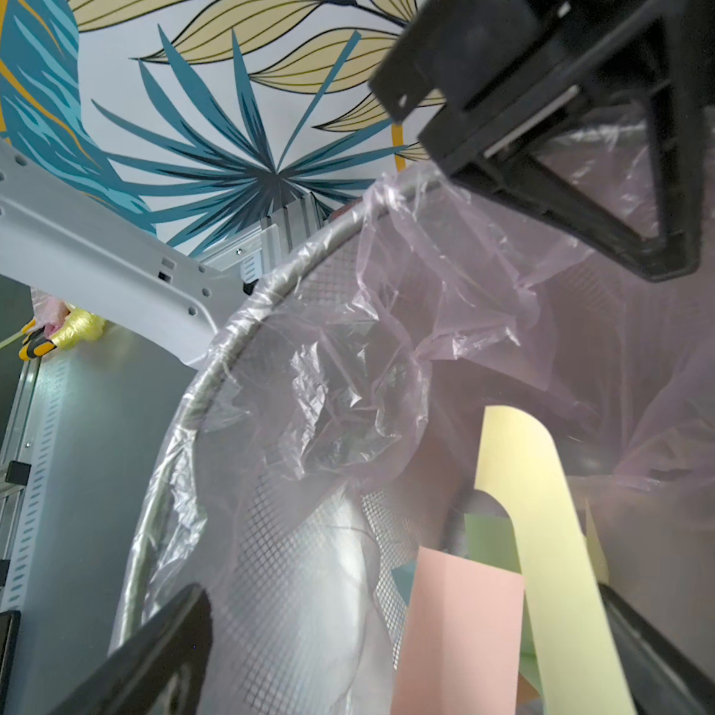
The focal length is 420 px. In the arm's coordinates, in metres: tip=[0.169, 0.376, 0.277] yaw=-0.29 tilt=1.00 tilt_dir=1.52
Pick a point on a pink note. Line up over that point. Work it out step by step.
Pink note: at (457, 646)
Spot straight below the gripper: (483, 606)
Offset right in the picture ≈ -0.012 m
Offset up in the picture ≈ -0.015 m
Picture right, in the arm's axes = (cos(yaw), sin(yaw)) = (cos(-0.29), sin(-0.29)) = (0.958, -0.286)
Picture up, in the arm's axes = (-sin(yaw), cos(yaw)) = (0.286, 0.958)
Move = offset right × picture right + offset up × picture up = -0.012 × (0.958, -0.286) + (-0.015) × (0.286, 0.958) = (-0.016, -0.011) m
Goal = tip + move = (0.169, 0.376) + (-0.016, -0.011) = (0.153, 0.365) m
Length of the move = √((-0.016)² + (-0.011)²) = 0.019 m
Lined up to begin with (within 0.02 m)? 0.019 < 0.02, so yes
